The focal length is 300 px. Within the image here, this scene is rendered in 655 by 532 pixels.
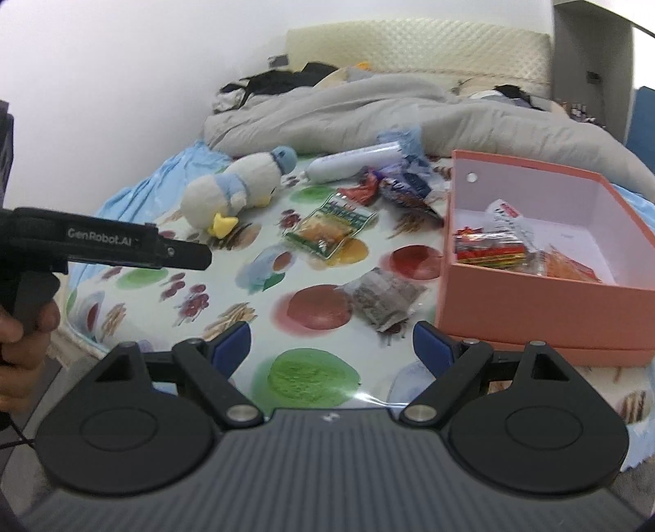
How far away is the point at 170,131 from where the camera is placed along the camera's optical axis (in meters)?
1.532

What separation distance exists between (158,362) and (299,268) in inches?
14.62

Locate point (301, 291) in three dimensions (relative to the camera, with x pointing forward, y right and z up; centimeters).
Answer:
(40.9, -4.1, -5.0)

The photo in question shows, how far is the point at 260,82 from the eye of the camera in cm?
153.8

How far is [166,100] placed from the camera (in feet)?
4.718

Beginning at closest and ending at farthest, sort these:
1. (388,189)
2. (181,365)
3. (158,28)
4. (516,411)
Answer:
(516,411), (181,365), (388,189), (158,28)

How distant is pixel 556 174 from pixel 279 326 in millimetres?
527

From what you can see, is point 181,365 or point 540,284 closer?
point 181,365

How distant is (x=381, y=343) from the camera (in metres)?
0.324

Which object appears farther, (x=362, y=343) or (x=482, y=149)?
(x=482, y=149)

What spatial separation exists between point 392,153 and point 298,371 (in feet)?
1.653

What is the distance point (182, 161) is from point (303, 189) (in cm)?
62.6

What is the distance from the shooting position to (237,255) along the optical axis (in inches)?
19.49

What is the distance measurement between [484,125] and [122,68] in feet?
5.474

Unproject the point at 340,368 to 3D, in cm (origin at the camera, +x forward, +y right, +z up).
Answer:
(29.9, 0.9, -11.8)

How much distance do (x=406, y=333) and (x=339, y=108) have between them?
28.69 inches

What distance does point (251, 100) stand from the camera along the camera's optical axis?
1.408m

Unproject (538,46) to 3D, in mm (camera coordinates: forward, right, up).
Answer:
(1252, 1313, 1324)

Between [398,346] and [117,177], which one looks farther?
[117,177]

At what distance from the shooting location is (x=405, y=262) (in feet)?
1.444

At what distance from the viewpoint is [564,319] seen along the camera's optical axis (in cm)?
21.7

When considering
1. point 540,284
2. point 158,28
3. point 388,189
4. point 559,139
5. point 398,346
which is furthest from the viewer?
point 158,28

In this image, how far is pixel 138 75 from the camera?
3.923 ft
